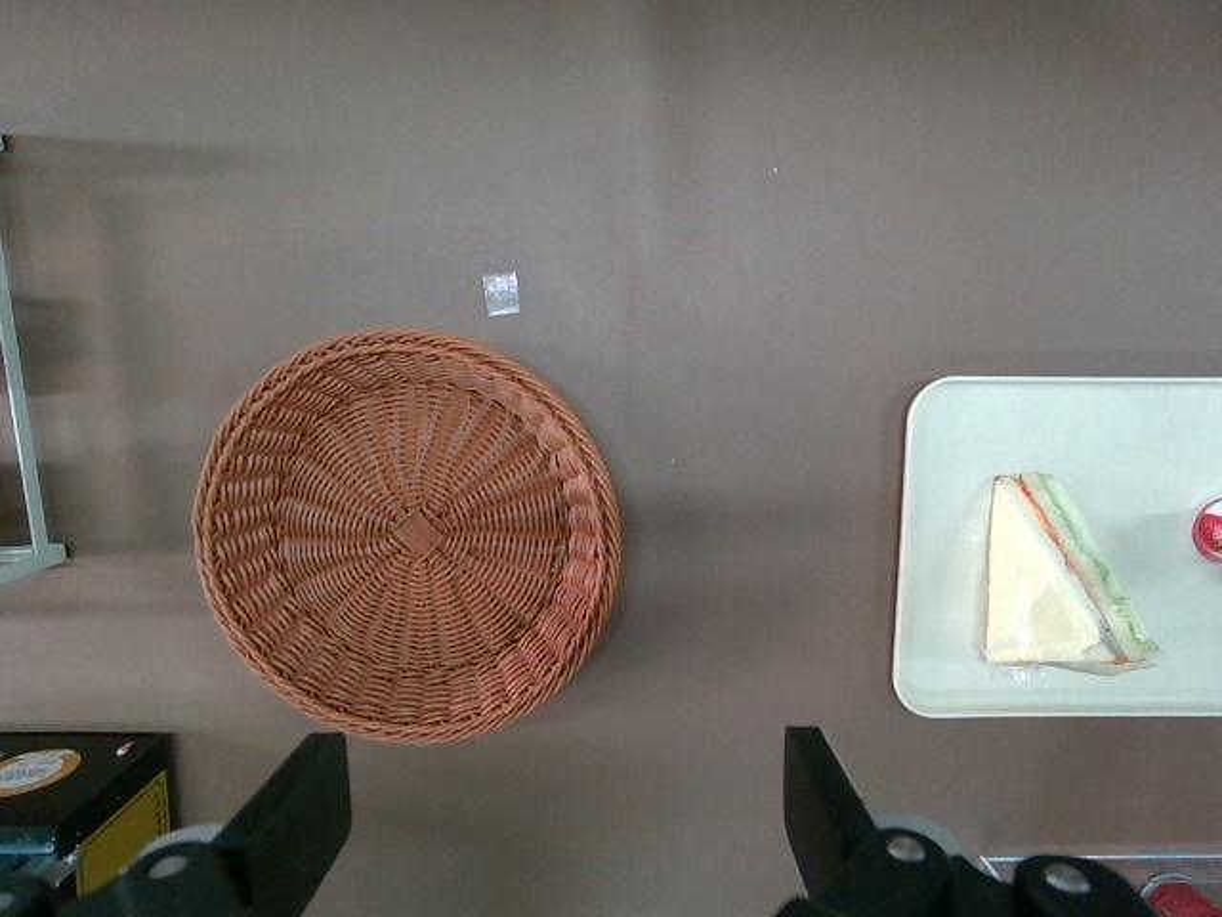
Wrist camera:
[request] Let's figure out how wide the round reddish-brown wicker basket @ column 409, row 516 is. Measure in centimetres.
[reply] Just about 29.4 cm.
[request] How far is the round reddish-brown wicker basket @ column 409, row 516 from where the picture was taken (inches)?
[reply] 21.7 in, roughly.
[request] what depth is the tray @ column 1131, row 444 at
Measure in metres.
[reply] It's roughly 0.555 m from the lens.
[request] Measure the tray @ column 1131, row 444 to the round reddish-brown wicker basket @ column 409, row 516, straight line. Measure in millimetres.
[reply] It comes to 545 mm.
